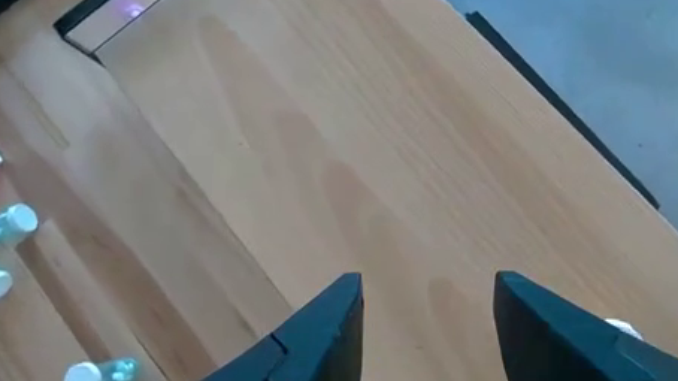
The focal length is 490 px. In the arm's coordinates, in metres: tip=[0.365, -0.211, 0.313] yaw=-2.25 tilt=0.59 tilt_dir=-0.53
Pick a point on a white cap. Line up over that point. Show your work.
White cap: pixel (84, 374)
Spot straight below the gripper: (439, 308)
Gap right in the picture ≈ -0.275 m
Gap up in the picture ≈ -0.048 m
Picture right, in the arm's axes = (cos(yaw), sin(yaw)) = (cos(-2.25), sin(-2.25)) = (-0.628, -0.778)
Picture up, in the arm's axes = (-sin(yaw), cos(yaw)) = (0.778, -0.628)
Move = gap right × picture right + gap up × picture up = -0.275 × (-0.628, -0.778) + (-0.048) × (0.778, -0.628) = (0.135, 0.244) m
Goal = tip + move = (0.365, -0.211) + (0.135, 0.244) = (0.500, 0.033) m
Length of the move = √(0.135² + 0.244²) = 0.279 m
Already lined up (within 0.02 m)? 0.279 ≥ 0.02, so no
